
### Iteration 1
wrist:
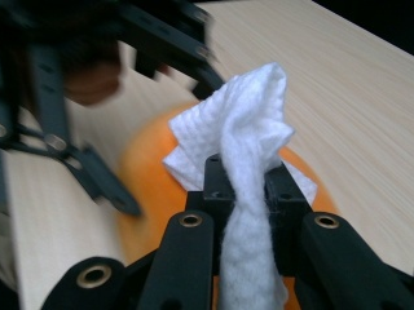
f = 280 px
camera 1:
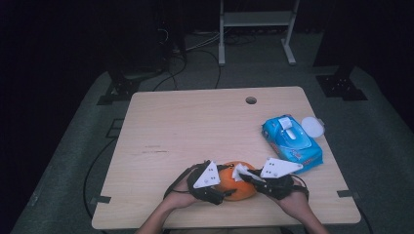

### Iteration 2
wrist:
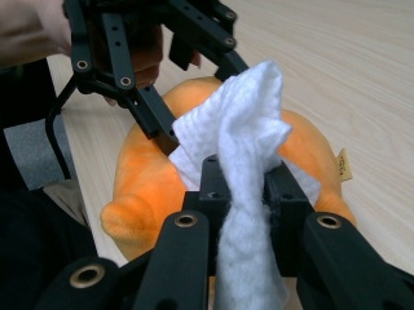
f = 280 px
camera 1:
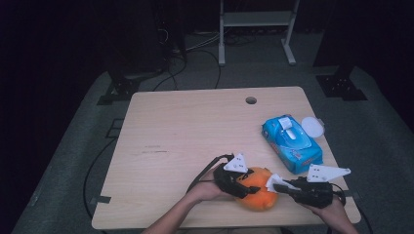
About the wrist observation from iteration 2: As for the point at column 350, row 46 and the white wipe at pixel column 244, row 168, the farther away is the point at column 350, row 46.
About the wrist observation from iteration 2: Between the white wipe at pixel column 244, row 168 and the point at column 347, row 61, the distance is 13 inches.
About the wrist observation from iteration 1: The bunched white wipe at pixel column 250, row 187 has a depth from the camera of 3 inches.
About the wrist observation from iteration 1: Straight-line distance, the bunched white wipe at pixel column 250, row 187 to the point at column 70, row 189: 8 inches.
